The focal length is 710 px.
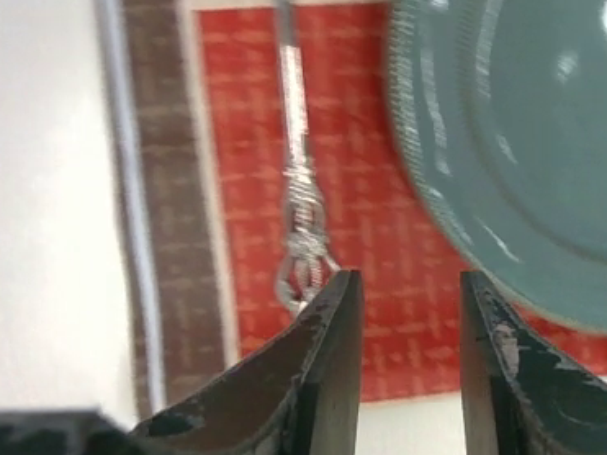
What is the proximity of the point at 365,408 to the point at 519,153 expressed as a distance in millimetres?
121

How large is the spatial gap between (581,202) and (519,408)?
0.697 feet

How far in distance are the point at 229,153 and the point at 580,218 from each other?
0.455 ft

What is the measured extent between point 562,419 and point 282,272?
0.694ft

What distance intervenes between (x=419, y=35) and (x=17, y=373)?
197 millimetres

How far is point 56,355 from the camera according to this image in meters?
0.289

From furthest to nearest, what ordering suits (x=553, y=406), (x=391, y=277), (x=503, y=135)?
(x=391, y=277) > (x=503, y=135) > (x=553, y=406)

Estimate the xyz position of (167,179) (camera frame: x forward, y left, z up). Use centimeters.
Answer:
(27.2, 4.9, 1.8)

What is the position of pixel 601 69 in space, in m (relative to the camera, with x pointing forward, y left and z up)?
(0.259, -0.116, 0.062)

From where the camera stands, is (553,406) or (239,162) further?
(239,162)

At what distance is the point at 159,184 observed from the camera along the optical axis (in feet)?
0.893

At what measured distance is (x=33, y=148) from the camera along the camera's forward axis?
0.891 feet

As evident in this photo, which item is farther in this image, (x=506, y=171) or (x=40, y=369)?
(x=40, y=369)

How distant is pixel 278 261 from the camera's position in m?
0.280

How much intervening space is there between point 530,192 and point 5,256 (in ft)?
0.649

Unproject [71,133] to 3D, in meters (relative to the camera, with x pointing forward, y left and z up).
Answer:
(0.271, 0.082, 0.034)

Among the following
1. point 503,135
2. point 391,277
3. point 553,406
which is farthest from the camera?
point 391,277

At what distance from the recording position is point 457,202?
10.26 inches

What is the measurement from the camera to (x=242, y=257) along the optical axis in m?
0.279

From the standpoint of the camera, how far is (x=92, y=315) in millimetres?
285

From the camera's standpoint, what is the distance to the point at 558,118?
26.3 centimetres

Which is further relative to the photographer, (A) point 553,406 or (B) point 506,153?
(B) point 506,153

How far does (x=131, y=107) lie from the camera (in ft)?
0.876
